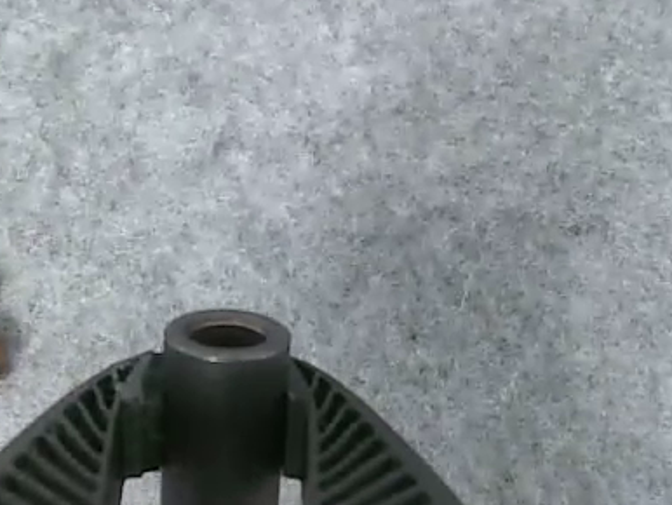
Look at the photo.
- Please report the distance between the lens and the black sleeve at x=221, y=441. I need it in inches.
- 4.7 inches
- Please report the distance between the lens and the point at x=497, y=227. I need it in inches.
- 9.4 inches
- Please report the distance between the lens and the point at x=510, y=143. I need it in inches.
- 9.7 inches
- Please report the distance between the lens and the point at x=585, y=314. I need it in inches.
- 9.1 inches
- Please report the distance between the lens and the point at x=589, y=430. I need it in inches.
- 8.8 inches
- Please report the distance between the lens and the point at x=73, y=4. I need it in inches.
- 10.3 inches
